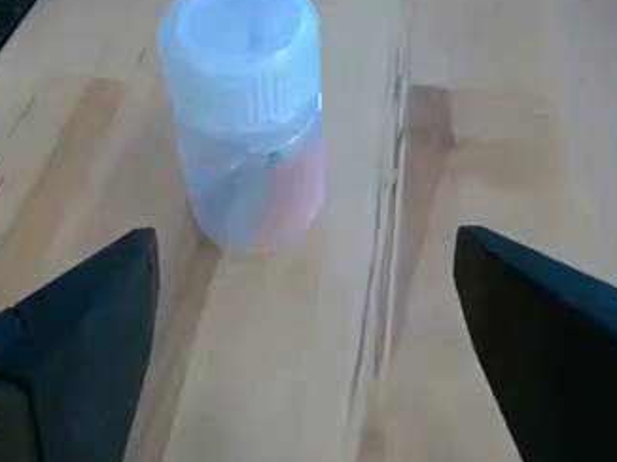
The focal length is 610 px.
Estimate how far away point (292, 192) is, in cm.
14.2
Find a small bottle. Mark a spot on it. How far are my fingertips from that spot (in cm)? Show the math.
Where the fingertips would meet: at (316, 253), depth ≈ 10.9 cm
Small bottle: at (239, 29), depth ≈ 11.9 cm
Forward = object depth − fingertip depth = 11.9 − 10.9 = 1.0 cm
Right of the fingertips ≈ -1.4 cm
Down from the fingertips ≈ -4.2 cm
Straight-line distance = √(forward² + right² + down²) = √(1.0² + (-1.4)² + (-4.2)²) = 4.5 cm
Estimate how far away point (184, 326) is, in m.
0.142
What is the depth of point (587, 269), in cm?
14.6
